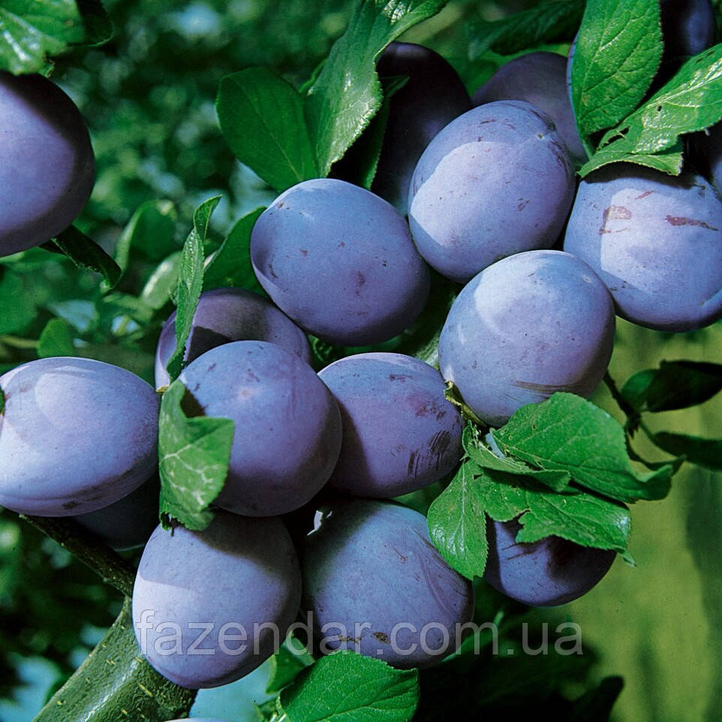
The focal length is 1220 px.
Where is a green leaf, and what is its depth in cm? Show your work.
Pixel: (190, 281)
Endpoints: (172, 379), (206, 200)
Apparent size = √((206 − 172)² + (379 − 200)²) = 182 px
Physical size ≈ 4.4 cm
Depth = focal length × physical size / apparent size = 1220 × 4.4 / 182 = 29.5 cm
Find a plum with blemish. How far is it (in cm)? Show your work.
Pixel: (527, 334)
Endpoints: (452, 380), (603, 284)
Apparent size = √((603 − 452)² + (380 − 284)²) = 179 px
Physical size ≈ 4.5 cm
Depth = focal length × physical size / apparent size = 1220 × 4.5 / 179 = 30.7 cm
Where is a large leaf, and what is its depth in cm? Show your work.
Pixel: (266, 126)
Endpoints: (236, 73), (298, 182)
Apparent size = √((298 − 236)² + (182 − 73)²) = 125 px
Physical size ≈ 3.7 cm
Depth = focal length × physical size / apparent size = 1220 × 3.7 / 125 = 36.1 cm
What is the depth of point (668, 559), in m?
0.443
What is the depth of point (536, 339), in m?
0.302
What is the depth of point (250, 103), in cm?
36.7
